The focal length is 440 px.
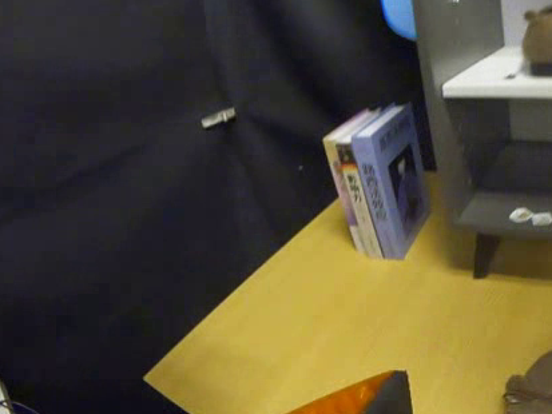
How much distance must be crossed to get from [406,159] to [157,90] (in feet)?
1.990

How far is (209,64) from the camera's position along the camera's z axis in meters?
1.035

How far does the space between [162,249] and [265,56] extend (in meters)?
0.560

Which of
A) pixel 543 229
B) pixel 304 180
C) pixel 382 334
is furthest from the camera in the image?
pixel 304 180

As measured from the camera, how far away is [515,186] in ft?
1.831

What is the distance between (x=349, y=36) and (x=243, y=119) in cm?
34.9

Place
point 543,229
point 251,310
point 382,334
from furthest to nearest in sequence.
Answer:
point 251,310
point 382,334
point 543,229

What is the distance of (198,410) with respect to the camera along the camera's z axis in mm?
586

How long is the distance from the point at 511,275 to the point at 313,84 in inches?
27.12

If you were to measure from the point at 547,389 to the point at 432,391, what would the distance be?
0.484ft

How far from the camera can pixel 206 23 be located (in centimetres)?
100.3

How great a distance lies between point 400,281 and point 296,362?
22.0 centimetres

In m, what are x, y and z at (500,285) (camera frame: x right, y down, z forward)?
(0.302, 0.129, 0.540)

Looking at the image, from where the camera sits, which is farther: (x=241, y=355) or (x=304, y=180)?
(x=304, y=180)

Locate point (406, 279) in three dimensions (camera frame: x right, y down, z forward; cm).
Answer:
(19.7, 13.0, 64.8)

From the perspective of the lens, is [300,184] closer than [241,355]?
No

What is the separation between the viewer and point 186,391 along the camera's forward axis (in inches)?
24.97

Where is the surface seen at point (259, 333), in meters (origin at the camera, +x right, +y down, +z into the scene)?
(-0.041, 0.221, 0.681)

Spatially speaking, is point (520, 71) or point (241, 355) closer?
point (520, 71)

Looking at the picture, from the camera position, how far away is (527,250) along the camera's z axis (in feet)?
1.870

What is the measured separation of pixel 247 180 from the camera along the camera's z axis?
3.808 feet

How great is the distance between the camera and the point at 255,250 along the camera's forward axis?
1194mm

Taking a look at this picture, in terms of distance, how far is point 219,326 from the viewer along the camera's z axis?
0.740 metres
